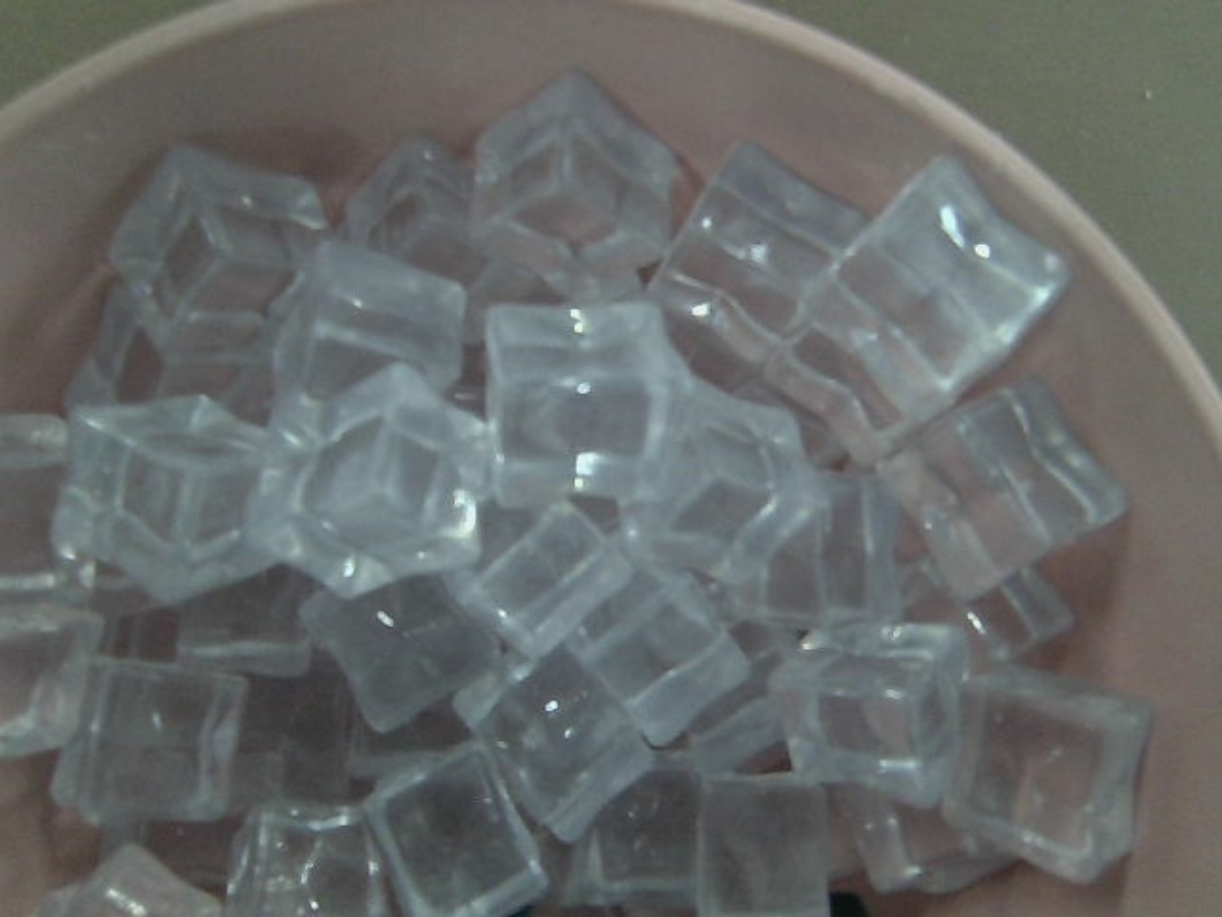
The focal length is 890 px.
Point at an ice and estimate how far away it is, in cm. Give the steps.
Position in the image: (999, 482)
Edge pixels: (921, 529), (1077, 439)
Span in pixels = sqrt((1077 - 921)^2 + (529 - 439)^2) = 180 px
True span: about 2.9 cm
Depth = focal length * true span / span in pixels = 890 * 2.9 / 180 = 14.3 cm
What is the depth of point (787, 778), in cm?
15.4
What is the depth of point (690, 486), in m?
0.146
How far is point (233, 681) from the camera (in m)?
0.152
